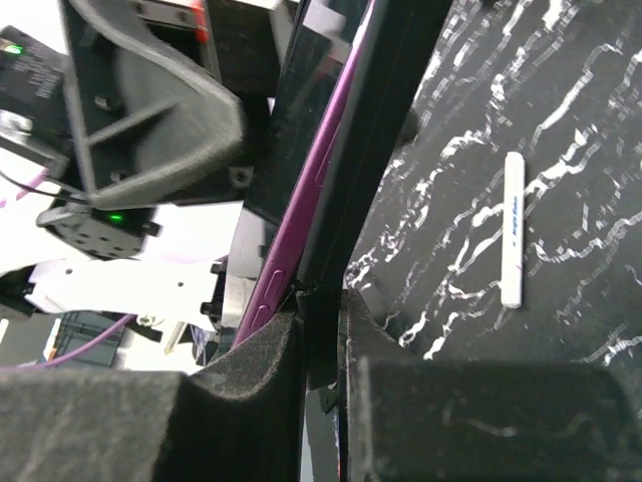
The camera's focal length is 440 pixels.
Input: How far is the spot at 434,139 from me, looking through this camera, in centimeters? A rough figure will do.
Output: Roughly 47 centimeters from the viewpoint.
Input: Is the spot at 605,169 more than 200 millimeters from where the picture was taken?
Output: yes
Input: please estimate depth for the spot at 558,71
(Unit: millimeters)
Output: The spot at 558,71 sits about 328 millimeters away.
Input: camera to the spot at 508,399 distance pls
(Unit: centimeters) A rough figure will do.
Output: Approximately 3 centimeters.
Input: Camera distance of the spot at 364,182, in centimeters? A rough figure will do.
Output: Roughly 10 centimeters from the viewpoint.
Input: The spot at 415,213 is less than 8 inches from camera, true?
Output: no
